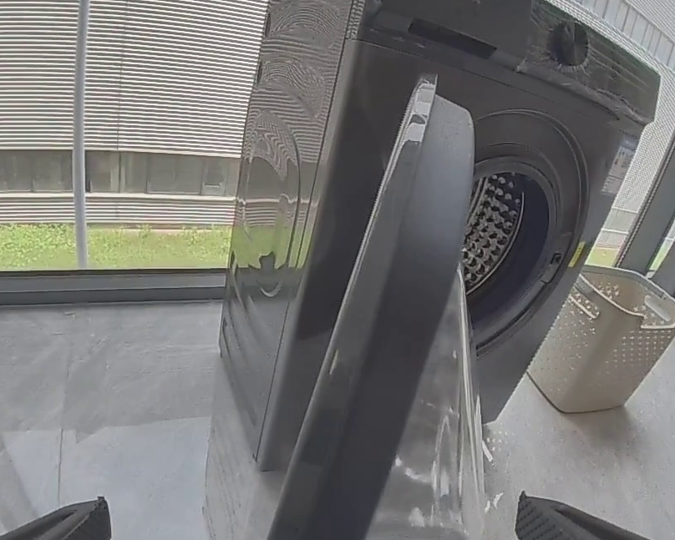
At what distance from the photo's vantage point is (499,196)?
742 mm

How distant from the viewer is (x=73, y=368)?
0.838 metres

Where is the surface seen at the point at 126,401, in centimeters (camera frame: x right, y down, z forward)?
(-43.0, 26.9, 80.6)

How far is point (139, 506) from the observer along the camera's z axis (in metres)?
0.620

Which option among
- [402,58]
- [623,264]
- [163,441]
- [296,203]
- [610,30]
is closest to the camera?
[402,58]

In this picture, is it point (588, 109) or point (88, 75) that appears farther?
point (88, 75)

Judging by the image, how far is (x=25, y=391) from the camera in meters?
0.744

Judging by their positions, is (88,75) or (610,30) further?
(610,30)

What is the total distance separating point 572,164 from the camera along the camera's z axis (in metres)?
0.634

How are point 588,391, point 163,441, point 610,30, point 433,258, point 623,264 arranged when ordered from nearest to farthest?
point 433,258
point 163,441
point 588,391
point 610,30
point 623,264

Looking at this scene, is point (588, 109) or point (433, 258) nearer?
point (433, 258)

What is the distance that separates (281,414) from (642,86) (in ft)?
2.613

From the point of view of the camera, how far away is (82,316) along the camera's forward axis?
0.994m

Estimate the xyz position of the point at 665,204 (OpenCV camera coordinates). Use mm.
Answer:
(1702, -346, 1957)

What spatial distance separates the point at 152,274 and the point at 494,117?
0.964 metres

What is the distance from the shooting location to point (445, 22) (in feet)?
1.379

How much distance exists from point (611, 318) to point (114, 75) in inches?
51.41

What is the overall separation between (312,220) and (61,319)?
0.822 metres

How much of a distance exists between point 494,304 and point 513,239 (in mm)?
121

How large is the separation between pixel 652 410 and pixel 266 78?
4.855 feet

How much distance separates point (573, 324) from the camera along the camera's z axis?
107.0 cm

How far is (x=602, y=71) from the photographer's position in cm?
55.4

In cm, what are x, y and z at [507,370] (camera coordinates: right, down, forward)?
(36.2, 21.1, 88.1)
